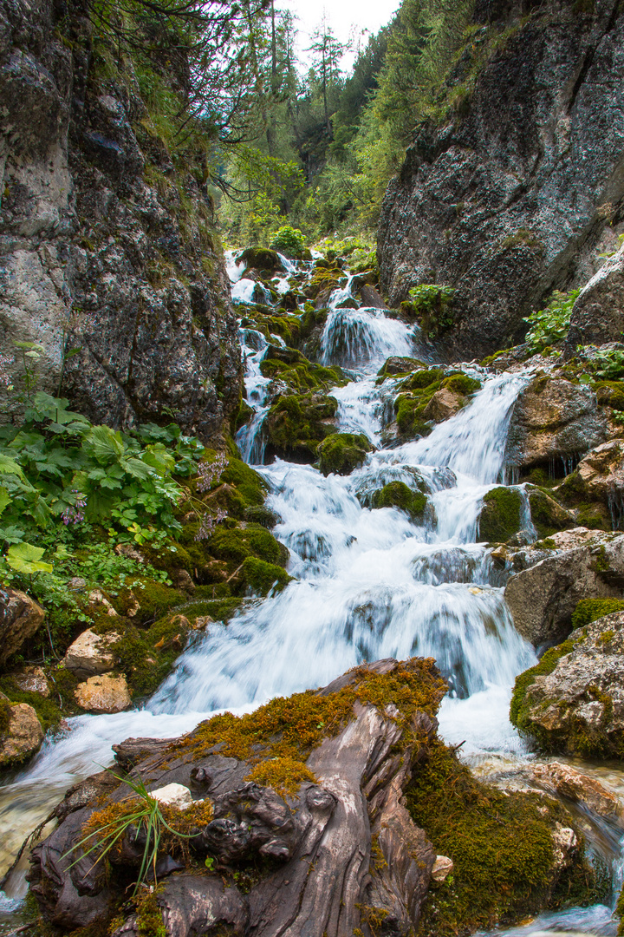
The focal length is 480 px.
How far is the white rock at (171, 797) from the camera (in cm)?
184.9
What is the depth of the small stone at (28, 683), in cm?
383.8
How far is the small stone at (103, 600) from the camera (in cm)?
465.2
